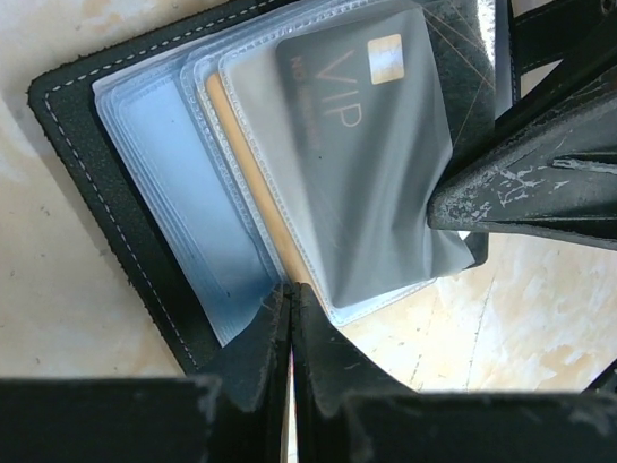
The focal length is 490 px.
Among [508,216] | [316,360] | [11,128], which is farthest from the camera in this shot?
[508,216]

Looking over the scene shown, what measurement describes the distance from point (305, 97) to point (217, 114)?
0.022 metres

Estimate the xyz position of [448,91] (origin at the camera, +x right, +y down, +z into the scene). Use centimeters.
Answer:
(3.7, -3.7, 13.1)

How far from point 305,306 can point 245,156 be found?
41mm

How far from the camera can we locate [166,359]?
143 mm

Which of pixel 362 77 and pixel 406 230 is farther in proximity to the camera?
pixel 406 230

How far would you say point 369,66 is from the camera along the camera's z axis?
12.4 cm

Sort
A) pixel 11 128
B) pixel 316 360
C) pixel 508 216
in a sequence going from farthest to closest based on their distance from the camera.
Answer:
pixel 508 216 > pixel 11 128 > pixel 316 360

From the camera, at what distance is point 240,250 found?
0.138 m

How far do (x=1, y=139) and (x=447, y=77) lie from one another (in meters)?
0.110

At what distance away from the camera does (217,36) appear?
0.393 ft

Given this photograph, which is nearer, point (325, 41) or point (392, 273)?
point (325, 41)

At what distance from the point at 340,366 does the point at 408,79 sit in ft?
0.256

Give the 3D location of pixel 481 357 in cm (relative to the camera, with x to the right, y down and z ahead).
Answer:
(8.0, 5.8, 22.9)

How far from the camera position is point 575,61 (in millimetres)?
131

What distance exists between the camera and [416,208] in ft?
0.473

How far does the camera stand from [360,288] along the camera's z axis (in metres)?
0.152

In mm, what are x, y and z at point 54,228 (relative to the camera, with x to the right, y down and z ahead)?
(-63, -1, 118)

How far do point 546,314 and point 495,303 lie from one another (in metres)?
0.044

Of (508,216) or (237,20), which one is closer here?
(237,20)

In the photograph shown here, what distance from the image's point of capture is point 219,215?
13.2 cm

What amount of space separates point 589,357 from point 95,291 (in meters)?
0.277

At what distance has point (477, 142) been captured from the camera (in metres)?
0.139
